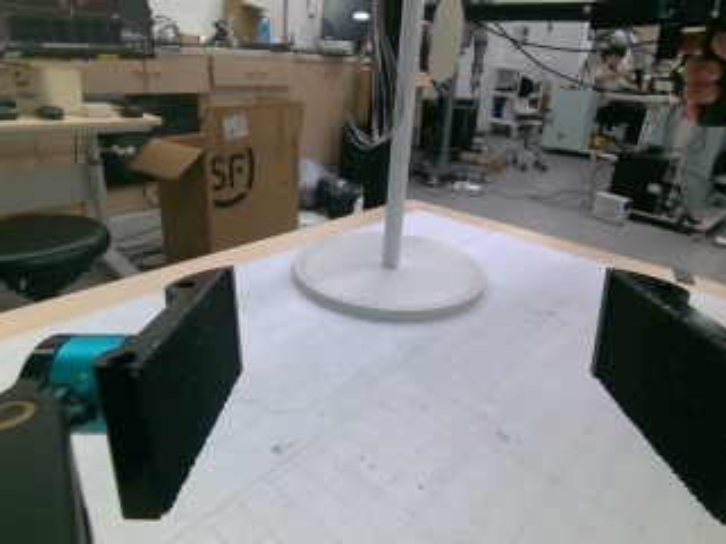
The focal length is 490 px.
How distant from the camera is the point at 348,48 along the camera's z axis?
3.533 meters

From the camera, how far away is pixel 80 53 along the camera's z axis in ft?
5.435

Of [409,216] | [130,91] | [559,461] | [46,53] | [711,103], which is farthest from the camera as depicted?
[130,91]

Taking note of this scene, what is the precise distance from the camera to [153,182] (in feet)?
8.908

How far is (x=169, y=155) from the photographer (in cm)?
171.5

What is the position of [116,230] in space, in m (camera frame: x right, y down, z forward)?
(-1.207, -0.206, 2.424)

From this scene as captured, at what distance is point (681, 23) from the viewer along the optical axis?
1.242ft

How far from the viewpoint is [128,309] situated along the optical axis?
0.446 meters

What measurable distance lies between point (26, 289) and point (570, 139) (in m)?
4.944

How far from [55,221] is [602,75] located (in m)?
4.762

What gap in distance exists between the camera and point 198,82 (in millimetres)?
2689

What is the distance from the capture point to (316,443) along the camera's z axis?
30.8 centimetres

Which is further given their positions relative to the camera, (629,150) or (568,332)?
(629,150)

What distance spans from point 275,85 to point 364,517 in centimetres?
311.0

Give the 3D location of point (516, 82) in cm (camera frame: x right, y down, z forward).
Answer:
(147.6, -182.7, 470.8)

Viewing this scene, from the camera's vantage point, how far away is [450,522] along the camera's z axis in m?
0.259

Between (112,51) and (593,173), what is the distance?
360.6 centimetres

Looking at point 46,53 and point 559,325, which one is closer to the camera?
point 559,325

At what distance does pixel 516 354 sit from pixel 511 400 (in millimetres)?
63

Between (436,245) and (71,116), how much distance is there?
1.392 metres

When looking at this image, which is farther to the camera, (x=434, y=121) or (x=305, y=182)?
(x=434, y=121)

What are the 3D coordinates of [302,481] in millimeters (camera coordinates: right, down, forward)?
(-34, 119, 279)

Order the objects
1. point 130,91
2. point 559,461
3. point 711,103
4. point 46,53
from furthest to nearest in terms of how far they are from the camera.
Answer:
point 130,91 → point 46,53 → point 711,103 → point 559,461
